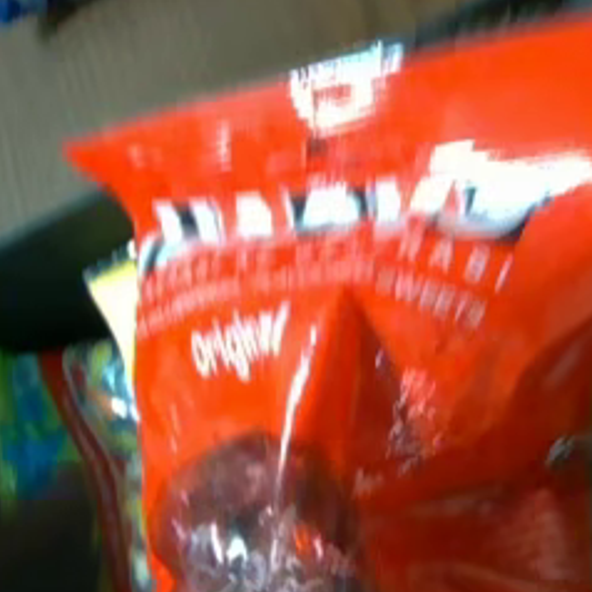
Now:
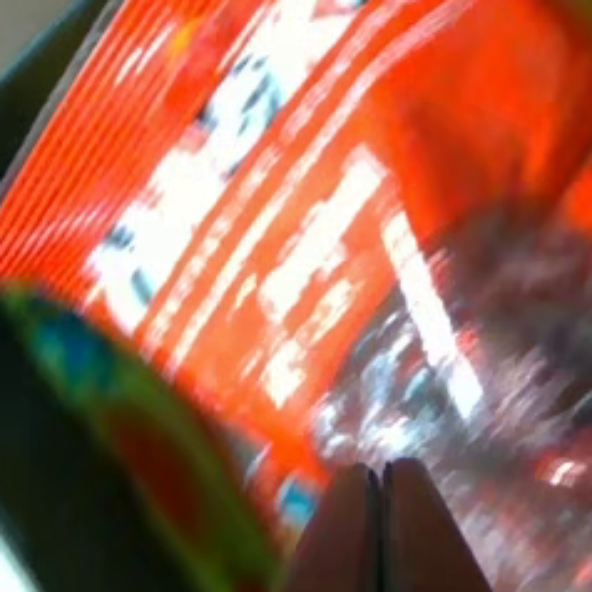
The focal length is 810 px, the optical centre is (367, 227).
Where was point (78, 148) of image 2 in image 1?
moved
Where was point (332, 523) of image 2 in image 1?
on the gripper
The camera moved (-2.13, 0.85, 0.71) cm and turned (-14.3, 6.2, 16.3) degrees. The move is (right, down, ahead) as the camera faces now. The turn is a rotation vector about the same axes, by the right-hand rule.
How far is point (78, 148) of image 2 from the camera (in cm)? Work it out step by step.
Same point in image 1: it moved, so can't triangulate
Estimated depth ≈ 15.1 cm
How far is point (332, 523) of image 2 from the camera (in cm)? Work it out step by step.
Same point in image 1: it moves with the camera, so can't triangulate
Estimated depth ≈ 7.8 cm
